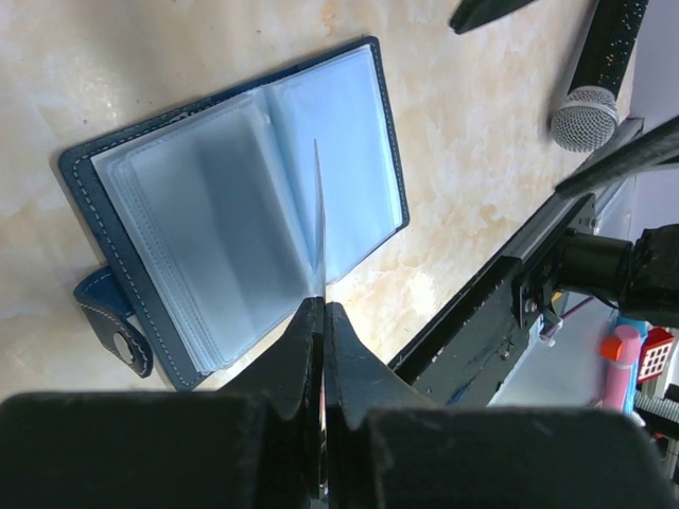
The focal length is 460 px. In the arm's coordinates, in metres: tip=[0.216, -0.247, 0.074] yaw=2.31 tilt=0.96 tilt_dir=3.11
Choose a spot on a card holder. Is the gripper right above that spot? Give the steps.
Card holder: pixel (193, 185)
Going straight down, the gripper lands at: (228, 280)
Error right in the image ≈ -0.016 m
Error up in the image ≈ 0.040 m
Image right, in the arm's axes = (cos(yaw), sin(yaw)) = (cos(2.31), sin(2.31)) = (-0.674, 0.739)
Image up, in the arm's axes = (-sin(yaw), cos(yaw)) = (-0.739, -0.674)
Move = error right · image right + error up · image up = -0.016 · (-0.674, 0.739) + 0.040 · (-0.739, -0.674) = (-0.019, -0.039) m
New position = tip + move = (0.216, -0.247) + (-0.019, -0.039) = (0.197, -0.286) m
Length of the move = √((-0.019)² + (-0.039)²) = 0.043 m
Lined up (within 0.02 m)? 0.043 ≥ 0.02, so no
